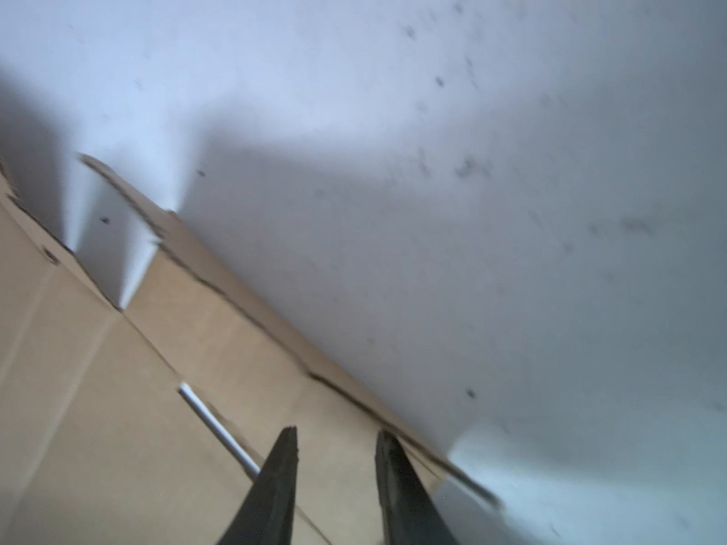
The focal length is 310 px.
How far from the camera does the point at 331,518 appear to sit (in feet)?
0.409

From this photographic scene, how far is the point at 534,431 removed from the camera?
10.9 cm

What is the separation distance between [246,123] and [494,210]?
0.112 meters

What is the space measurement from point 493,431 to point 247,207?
0.422 ft

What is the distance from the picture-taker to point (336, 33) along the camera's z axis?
0.127m

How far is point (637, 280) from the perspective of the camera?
104 mm

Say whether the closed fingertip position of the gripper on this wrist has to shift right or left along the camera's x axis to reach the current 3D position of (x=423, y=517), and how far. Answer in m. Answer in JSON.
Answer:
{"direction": "right", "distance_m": 0.021}

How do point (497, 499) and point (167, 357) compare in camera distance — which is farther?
point (167, 357)

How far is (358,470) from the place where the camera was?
12.3 cm

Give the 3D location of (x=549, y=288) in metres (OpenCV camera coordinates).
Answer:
(0.062, 0.005, 0.109)

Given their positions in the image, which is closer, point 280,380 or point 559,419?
point 559,419

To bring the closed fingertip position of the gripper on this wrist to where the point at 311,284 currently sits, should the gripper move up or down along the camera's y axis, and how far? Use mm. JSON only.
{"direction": "up", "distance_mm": 45}

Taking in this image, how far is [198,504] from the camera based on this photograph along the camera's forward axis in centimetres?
13.9

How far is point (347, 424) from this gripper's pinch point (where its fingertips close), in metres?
0.031

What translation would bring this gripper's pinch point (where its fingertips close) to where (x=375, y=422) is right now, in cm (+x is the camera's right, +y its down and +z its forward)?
(1.4, 0.6, 2.7)

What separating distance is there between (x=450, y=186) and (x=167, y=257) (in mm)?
136

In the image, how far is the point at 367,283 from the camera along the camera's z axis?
0.123m

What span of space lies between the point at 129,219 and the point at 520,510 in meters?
0.209

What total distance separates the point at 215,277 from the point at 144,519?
122 millimetres

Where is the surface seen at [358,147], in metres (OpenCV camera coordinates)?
(-0.002, -0.048, 0.124)

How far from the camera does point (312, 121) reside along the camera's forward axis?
0.129 metres

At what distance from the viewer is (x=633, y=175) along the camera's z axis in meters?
0.104

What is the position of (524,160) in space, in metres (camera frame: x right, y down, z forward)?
(0.055, -0.036, 0.111)

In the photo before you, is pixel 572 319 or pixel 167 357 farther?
pixel 167 357

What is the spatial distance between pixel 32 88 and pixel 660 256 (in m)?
0.323
